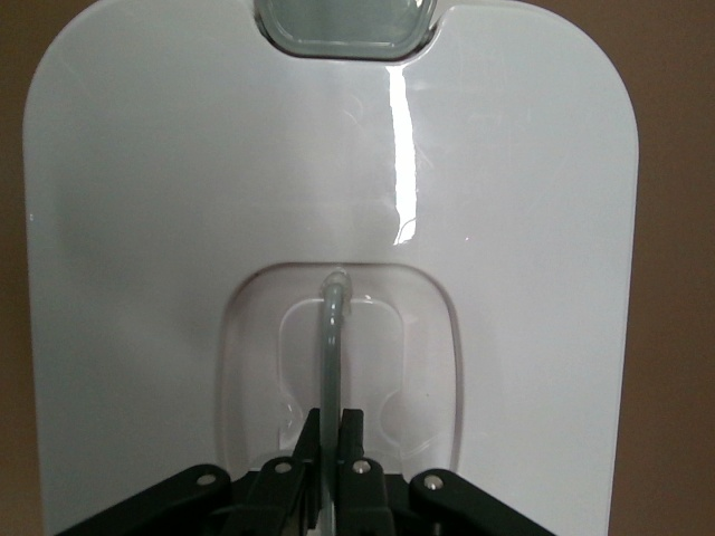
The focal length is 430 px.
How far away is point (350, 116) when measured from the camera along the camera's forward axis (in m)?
0.17

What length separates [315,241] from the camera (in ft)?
0.57

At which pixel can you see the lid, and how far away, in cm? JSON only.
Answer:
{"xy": [168, 223], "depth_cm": 17.0}

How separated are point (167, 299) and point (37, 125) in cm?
7.9

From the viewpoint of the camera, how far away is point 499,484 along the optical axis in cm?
19.2

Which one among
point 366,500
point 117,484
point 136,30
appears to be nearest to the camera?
point 366,500

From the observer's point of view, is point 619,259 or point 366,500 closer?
point 366,500

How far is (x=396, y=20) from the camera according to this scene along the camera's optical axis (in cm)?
16.0

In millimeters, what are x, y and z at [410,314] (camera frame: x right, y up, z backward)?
(21, -17, -181)

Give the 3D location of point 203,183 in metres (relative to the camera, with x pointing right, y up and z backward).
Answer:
(-0.061, 0.035, -0.168)

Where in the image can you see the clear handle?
(331,335)

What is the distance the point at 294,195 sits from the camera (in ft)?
0.56

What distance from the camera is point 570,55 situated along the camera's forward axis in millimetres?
163

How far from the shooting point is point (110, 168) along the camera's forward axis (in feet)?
0.54

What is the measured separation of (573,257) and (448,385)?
74mm

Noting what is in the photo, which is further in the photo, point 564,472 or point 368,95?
point 564,472

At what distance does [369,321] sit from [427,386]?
0.128ft

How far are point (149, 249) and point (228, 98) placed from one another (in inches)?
2.63

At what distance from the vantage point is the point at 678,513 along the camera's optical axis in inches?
13.57
